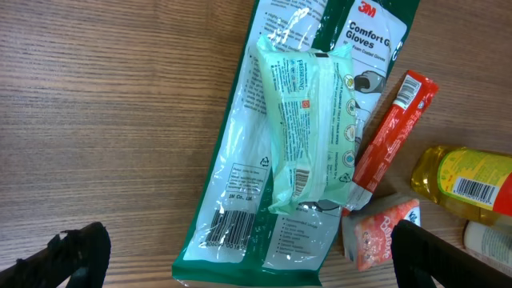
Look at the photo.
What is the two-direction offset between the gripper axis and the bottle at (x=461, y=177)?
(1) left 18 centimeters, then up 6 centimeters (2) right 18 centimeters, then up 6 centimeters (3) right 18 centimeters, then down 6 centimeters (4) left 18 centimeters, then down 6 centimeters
(3) right 18 centimeters, then down 6 centimeters
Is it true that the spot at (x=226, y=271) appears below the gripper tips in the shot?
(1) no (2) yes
(2) yes
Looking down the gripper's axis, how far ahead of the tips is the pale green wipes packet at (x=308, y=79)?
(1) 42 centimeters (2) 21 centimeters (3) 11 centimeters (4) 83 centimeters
(3) 11 centimeters
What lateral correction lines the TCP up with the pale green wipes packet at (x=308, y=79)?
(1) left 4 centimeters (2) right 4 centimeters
(2) right 4 centimeters
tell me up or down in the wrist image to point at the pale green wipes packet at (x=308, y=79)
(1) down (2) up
(2) up
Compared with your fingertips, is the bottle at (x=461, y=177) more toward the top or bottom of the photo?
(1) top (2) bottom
(1) top
